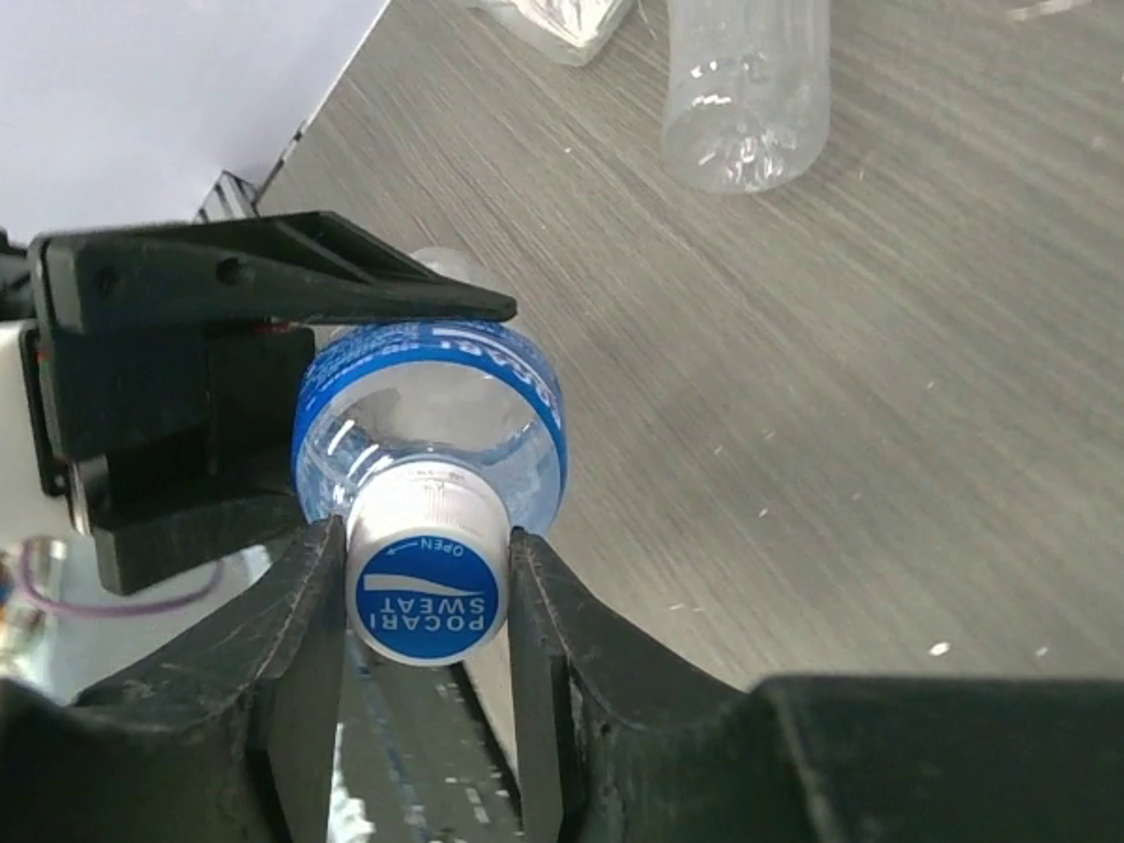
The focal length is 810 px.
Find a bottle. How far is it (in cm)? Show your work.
Position in the image: (746, 120)
Endpoints: (667, 96), (828, 96)
Span in the image = 828 − 667 = 161 px
Real span ≈ 6.0 cm
Depth = focal length × real span / span in the image = 810 × 6.0 / 161 = 30.2 cm
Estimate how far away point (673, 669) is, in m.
0.076
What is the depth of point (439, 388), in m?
0.187
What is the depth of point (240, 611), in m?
0.099
